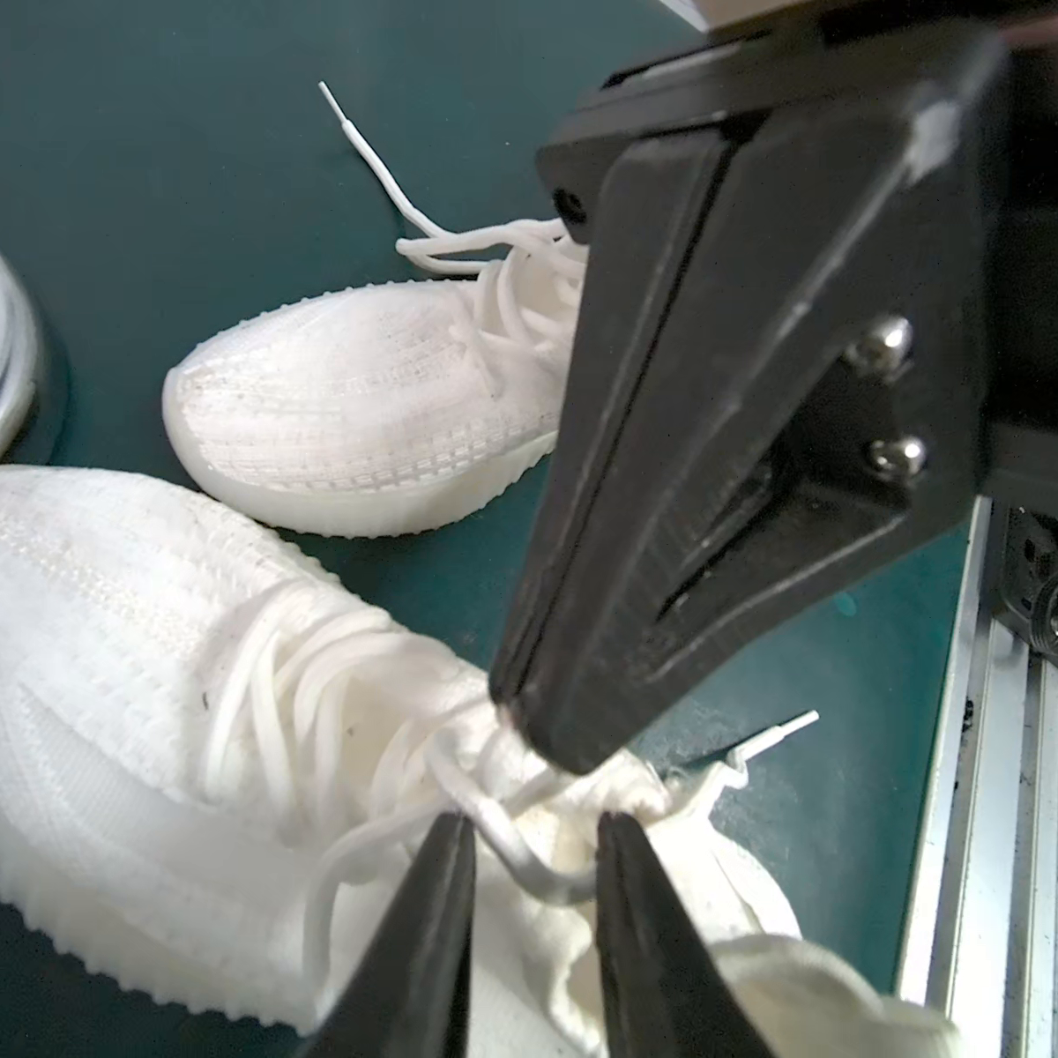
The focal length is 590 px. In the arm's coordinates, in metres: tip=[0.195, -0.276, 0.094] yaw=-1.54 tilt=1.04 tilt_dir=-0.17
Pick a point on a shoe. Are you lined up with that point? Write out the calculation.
Shoe: at (185, 733)
Going straight down, the gripper lands at: (526, 850)
Offset right in the picture ≈ -0.064 m
Offset up in the picture ≈ 0.023 m
Picture right, in the arm's axes = (cos(yaw), sin(yaw)) = (cos(-1.54), sin(-1.54)) = (0.031, -1.000)
Picture up, in the arm's axes = (-sin(yaw), cos(yaw)) = (1.000, 0.031)
Move = offset right · picture right + offset up · picture up = -0.064 · (0.031, -1.000) + 0.023 · (1.000, 0.031) = (0.021, 0.065) m
Goal = tip + move = (0.195, -0.276) + (0.021, 0.065) = (0.216, -0.211) m
Length of the move = √(0.021² + 0.065²) = 0.068 m
Lined up (within 0.02 m)? 0.068 ≥ 0.02, so no
